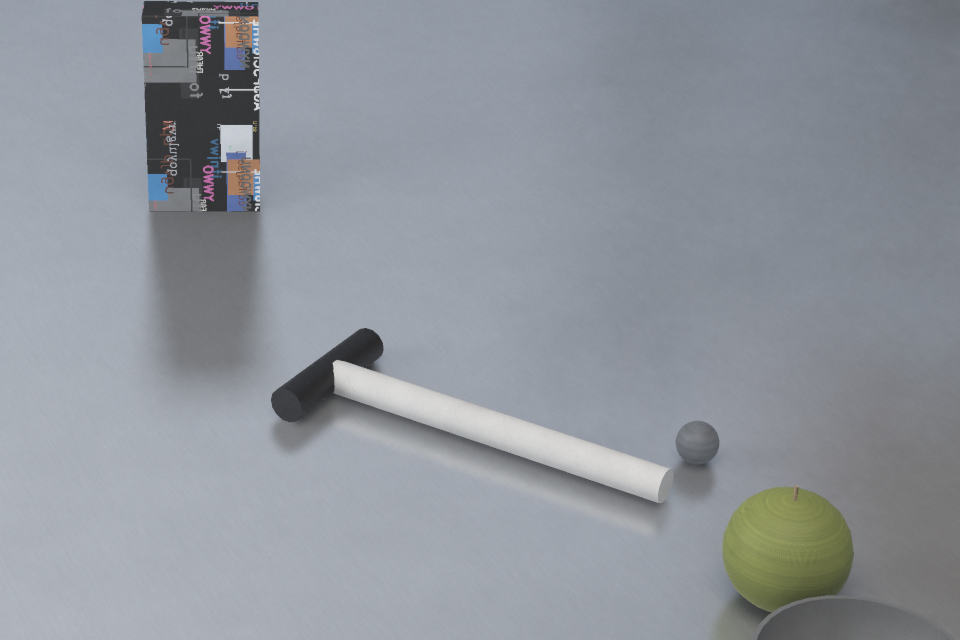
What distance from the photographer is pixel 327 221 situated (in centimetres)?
170.7

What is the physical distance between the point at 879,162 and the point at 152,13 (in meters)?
0.709

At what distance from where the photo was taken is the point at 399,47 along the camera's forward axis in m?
2.097

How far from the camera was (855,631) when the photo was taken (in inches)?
46.51

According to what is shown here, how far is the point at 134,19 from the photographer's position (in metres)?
2.137

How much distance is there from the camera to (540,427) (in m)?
1.369

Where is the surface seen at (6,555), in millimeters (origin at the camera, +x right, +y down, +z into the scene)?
(-302, 150, 1250)

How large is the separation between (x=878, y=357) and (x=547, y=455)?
326 mm

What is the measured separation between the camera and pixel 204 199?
1707 millimetres

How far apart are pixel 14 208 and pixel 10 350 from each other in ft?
0.837

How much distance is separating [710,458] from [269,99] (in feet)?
2.483

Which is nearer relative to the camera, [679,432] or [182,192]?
[679,432]

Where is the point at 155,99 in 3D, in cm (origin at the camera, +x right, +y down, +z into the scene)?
(-27.5, -18.7, 165.9)

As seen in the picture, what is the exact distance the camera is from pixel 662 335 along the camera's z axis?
155.0 centimetres

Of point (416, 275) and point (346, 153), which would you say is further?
point (346, 153)

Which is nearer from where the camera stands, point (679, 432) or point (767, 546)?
point (767, 546)

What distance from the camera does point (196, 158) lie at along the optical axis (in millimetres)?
1688

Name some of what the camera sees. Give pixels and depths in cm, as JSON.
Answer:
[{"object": "ball", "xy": [697, 442], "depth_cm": 136.4}]
